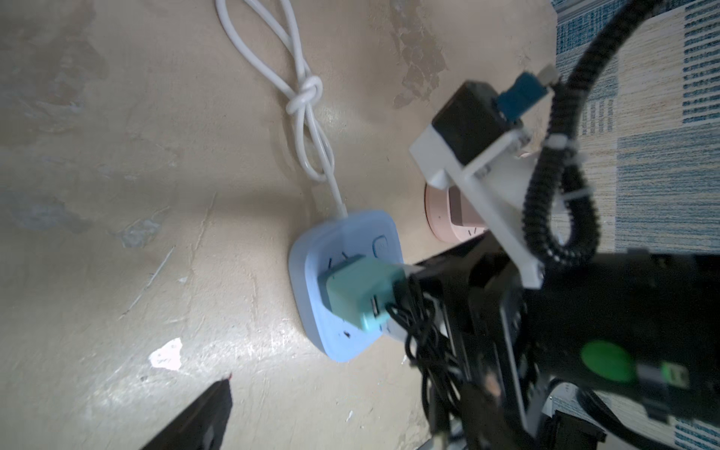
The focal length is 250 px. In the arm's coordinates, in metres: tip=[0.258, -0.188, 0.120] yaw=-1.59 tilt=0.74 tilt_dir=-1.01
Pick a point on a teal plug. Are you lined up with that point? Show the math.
Teal plug: at (356, 294)
Where the gripper would land if lowered vertically: (258, 284)
Error right in the picture ≈ 0.041 m
Error up in the picture ≈ 0.002 m
Picture right, in the arm's axes = (cos(yaw), sin(yaw)) = (cos(-1.59), sin(-1.59)) = (-0.019, -1.000)
Picture up, in the arm's axes = (-sin(yaw), cos(yaw)) = (1.000, -0.019)
Move = error right × picture right + error up × picture up = 0.041 × (-0.019, -1.000) + 0.002 × (1.000, -0.019) = (0.001, -0.041) m
New position = tip + move = (0.258, -0.188) + (0.001, -0.041) = (0.259, -0.229) m
Distance to move = √(0.001² + (-0.041)²) = 0.041 m
Lined up (within 0.02 m)? 0.041 ≥ 0.02, so no
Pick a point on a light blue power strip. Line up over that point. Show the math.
Light blue power strip: at (312, 272)
Where the gripper would land if lowered vertically: (258, 284)
Error right in the picture ≈ 0.031 m
Error up in the picture ≈ 0.008 m
Picture right, in the arm's axes = (cos(yaw), sin(yaw)) = (cos(-1.59), sin(-1.59)) = (-0.019, -1.000)
Picture up, in the arm's axes = (-sin(yaw), cos(yaw)) = (1.000, -0.019)
Move = error right × picture right + error up × picture up = 0.031 × (-0.019, -1.000) + 0.008 × (1.000, -0.019) = (0.007, -0.031) m
New position = tip + move = (0.258, -0.188) + (0.007, -0.031) = (0.265, -0.219) m
Distance to move = √(0.007² + (-0.031)²) = 0.032 m
Lined up before the move (within 0.02 m)? 0.032 ≥ 0.02, so no
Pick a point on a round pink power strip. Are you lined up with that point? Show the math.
Round pink power strip: at (440, 218)
Where the gripper would land if lowered vertically: (258, 284)
Error right in the picture ≈ 0.210 m
Error up in the picture ≈ 0.031 m
Picture right, in the arm's axes = (cos(yaw), sin(yaw)) = (cos(-1.59), sin(-1.59)) = (-0.019, -1.000)
Picture up, in the arm's axes = (-sin(yaw), cos(yaw)) = (1.000, -0.019)
Move = error right × picture right + error up × picture up = 0.210 × (-0.019, -1.000) + 0.031 × (1.000, -0.019) = (0.027, -0.211) m
New position = tip + move = (0.258, -0.188) + (0.027, -0.211) = (0.285, -0.399) m
Distance to move = √(0.027² + (-0.211)²) = 0.213 m
Lined up (within 0.02 m)? 0.213 ≥ 0.02, so no
